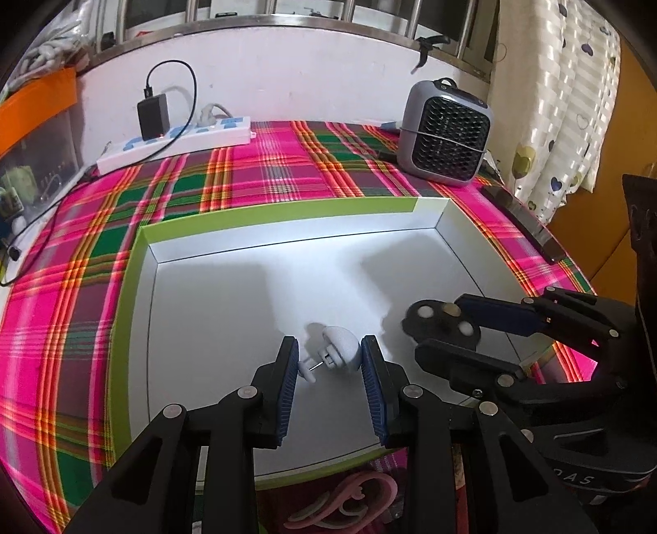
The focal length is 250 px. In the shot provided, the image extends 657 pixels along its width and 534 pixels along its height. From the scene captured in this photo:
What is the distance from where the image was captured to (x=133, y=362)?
0.307 feet

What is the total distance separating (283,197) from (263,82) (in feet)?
0.99

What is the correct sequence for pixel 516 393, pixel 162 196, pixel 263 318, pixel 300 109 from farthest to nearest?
1. pixel 300 109
2. pixel 162 196
3. pixel 263 318
4. pixel 516 393

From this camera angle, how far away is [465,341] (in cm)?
12.1

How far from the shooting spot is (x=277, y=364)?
0.310ft

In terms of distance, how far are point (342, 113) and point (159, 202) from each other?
15.22 inches

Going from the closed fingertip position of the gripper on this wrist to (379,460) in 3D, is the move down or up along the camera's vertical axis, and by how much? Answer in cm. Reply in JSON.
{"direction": "down", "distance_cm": 5.4}

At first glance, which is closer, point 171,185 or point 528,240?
point 171,185

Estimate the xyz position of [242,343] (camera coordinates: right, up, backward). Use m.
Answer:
(-0.047, -0.035, -0.130)

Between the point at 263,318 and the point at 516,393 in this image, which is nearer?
the point at 516,393

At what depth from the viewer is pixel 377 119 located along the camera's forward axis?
44.7 centimetres

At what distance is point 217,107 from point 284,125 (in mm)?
129

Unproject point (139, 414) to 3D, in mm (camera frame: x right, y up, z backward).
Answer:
(-91, -65, -82)

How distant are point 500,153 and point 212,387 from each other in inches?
23.64

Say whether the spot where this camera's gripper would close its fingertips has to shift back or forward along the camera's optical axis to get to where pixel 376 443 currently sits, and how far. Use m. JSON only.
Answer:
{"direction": "back", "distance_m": 0.027}

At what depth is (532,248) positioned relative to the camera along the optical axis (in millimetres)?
248

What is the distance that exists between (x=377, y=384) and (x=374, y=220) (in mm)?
137

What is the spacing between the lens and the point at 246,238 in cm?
16.6

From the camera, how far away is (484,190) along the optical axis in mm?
314

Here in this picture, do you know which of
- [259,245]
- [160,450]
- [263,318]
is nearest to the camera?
[160,450]

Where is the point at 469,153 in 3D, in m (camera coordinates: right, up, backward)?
(0.180, 0.160, -0.256)

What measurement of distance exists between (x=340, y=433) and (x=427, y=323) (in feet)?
0.24

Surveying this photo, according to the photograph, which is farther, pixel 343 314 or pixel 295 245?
pixel 295 245

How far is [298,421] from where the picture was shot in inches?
4.23

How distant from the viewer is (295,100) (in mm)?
381

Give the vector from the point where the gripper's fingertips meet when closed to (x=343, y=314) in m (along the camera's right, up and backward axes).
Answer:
(0.009, 0.013, -0.021)

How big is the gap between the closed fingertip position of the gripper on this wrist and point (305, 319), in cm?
2.3
